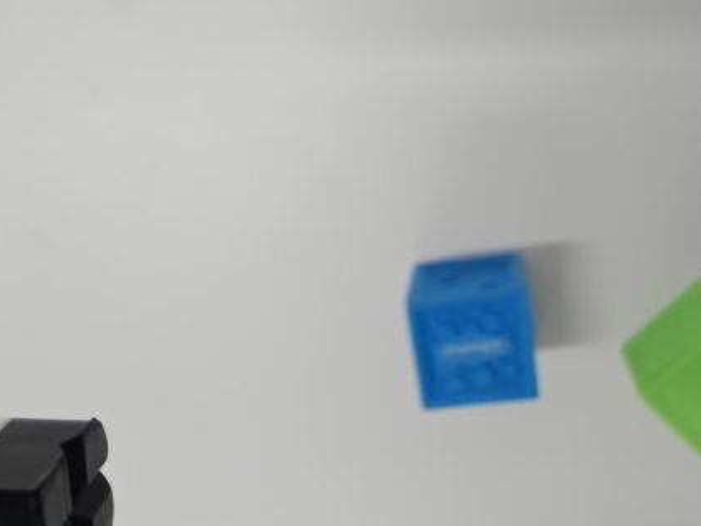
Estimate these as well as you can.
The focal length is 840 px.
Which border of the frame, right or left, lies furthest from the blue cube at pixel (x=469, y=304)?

left

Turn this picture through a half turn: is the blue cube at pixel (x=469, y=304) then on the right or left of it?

left

